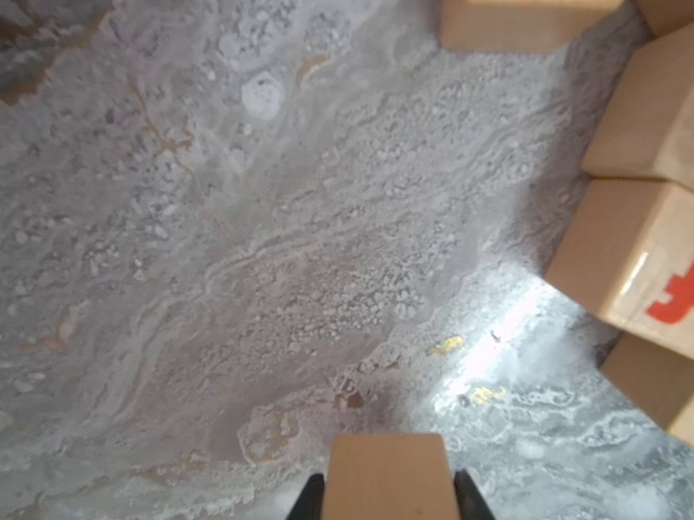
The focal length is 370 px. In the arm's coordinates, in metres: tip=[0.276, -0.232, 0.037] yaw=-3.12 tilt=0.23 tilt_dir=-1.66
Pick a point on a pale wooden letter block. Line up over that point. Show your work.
Pale wooden letter block: at (658, 260)
Where the gripper would land: (391, 490)
Gap right in the picture ~ 0.056 m
Gap up in the picture ~ 0.056 m
Picture right, in the arm's axes = (cos(yaw), sin(yaw)) = (cos(-3.12), sin(-3.12)) = (-1.000, -0.022)
Picture up, in the arm's axes = (-sin(yaw), cos(yaw)) = (0.022, -1.000)
Move = gap right * picture right + gap up * picture up = 0.056 * (-1.000, -0.022) + 0.056 * (0.022, -1.000) = (-0.055, -0.057) m
Target = tip + move = (0.276, -0.232) + (-0.055, -0.057) = (0.221, -0.289) m
Distance to move = sqrt((-0.055)**2 + (-0.057)**2) = 0.079 m
Lined up before moving (within 0.02 m)? 0.079 >= 0.02, so no
